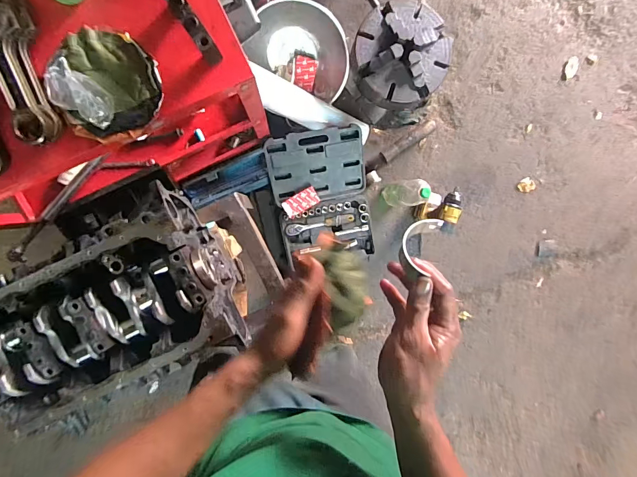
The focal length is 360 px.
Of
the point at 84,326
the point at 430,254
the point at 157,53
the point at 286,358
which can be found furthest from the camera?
the point at 430,254

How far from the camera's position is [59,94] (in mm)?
593

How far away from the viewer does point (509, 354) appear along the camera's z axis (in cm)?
155.4

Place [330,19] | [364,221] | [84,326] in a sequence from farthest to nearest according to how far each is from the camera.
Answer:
[364,221]
[330,19]
[84,326]

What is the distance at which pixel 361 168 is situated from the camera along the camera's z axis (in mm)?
1303

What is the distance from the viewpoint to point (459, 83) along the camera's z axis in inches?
54.77

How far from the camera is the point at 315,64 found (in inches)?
49.90

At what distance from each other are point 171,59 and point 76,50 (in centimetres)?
14.4

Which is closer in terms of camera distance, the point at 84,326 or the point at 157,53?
the point at 157,53

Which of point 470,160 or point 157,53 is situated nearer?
point 157,53

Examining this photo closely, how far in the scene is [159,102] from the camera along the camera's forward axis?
0.615 meters

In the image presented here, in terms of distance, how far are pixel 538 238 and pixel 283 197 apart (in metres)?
1.088

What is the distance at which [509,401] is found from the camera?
62.07 inches

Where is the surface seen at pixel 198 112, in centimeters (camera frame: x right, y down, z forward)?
(-30.8, -32.7, 93.8)

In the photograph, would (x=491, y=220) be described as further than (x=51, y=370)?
Yes

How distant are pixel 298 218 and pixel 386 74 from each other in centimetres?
56.1

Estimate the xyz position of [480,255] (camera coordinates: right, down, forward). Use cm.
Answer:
(67.8, 7.2, 149.5)

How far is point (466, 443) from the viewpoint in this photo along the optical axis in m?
1.584

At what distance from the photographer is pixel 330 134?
48.07 inches

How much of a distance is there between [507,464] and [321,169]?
156.2 cm

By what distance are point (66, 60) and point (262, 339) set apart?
565 mm

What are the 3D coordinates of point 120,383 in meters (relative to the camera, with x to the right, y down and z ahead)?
(-0.399, 0.292, 0.737)

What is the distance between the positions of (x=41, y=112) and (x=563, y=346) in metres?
1.954
